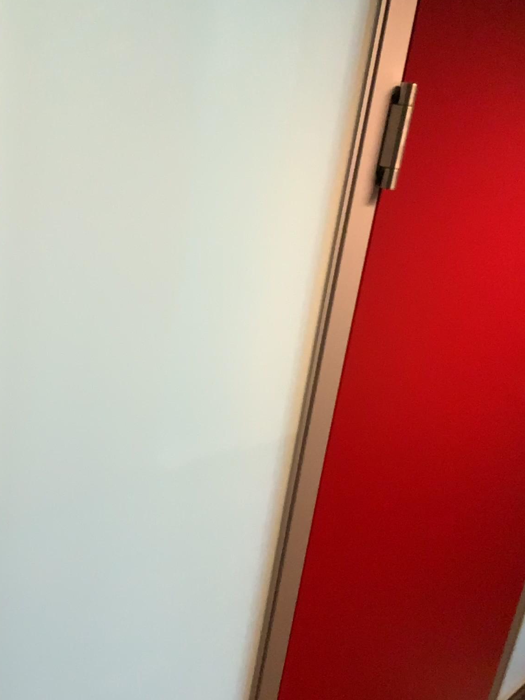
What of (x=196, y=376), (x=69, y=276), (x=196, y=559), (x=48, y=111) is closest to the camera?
(x=48, y=111)

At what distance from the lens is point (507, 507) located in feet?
5.41

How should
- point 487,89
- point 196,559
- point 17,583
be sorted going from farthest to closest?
point 487,89 → point 196,559 → point 17,583

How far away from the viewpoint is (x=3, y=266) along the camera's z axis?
1.99ft

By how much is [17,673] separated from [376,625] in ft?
2.50

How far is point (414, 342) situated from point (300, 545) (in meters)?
0.34

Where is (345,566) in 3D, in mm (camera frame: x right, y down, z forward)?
(133, 347, 1193)

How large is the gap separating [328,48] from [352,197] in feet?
0.58

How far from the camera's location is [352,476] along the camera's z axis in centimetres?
111

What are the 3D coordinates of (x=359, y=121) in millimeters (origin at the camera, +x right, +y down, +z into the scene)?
(111, -263, 853)

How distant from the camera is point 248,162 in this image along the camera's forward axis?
76cm

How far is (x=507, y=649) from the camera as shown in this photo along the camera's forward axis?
1990 mm

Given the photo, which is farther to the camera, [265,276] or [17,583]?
[265,276]

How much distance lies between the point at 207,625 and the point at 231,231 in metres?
0.54

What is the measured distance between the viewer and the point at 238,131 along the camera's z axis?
0.74 meters

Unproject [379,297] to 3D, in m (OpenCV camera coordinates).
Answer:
(0.16, -0.07, 1.00)

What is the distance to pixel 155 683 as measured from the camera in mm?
950

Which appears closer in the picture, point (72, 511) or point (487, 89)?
point (72, 511)

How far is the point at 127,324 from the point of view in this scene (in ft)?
2.36

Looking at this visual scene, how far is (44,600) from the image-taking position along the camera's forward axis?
0.76m

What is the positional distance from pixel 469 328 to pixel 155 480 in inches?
25.0

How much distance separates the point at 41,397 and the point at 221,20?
383 mm
